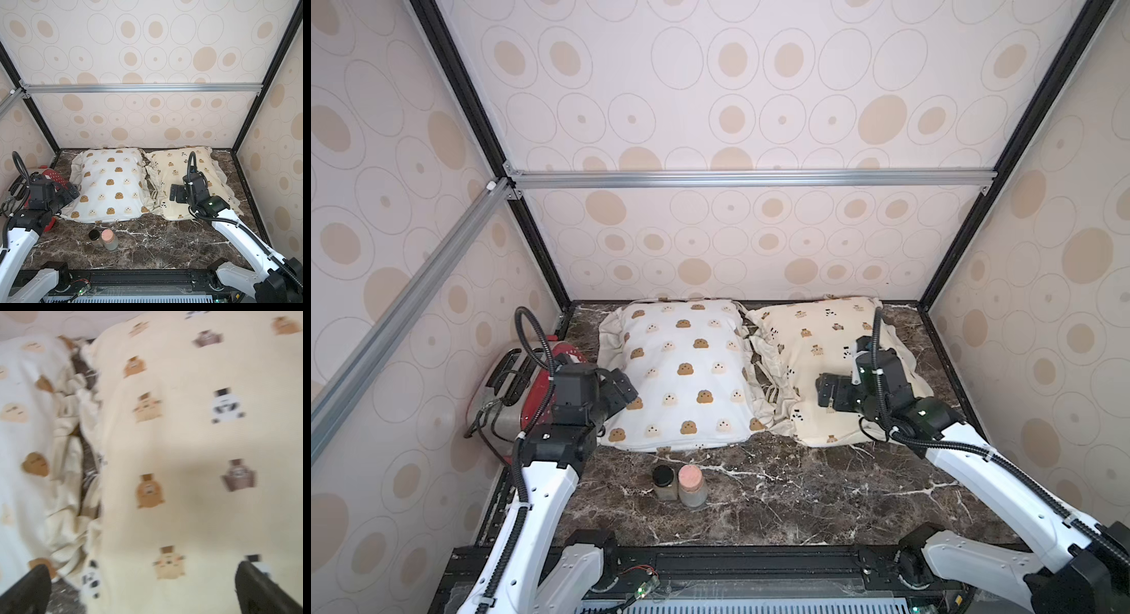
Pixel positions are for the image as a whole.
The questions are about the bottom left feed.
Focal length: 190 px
Teleop check: in the wrist view, should I jog up or down to line up with the cream-yellow pillowcase at x=239, y=427, and how far? Reply in plain English. -> 3.6 cm up in the wrist view.
How far forward of the tool tip is the cream-yellow pillowcase at x=239, y=427, along the tool axis? Reply in plain English. -> Estimated 11.6 cm.
how much do we shift the wrist sideways to center the fingers on the cream-yellow pillowcase at x=239, y=427
Reply in plain English. -> For the cream-yellow pillowcase at x=239, y=427: 9.2 cm to the right.
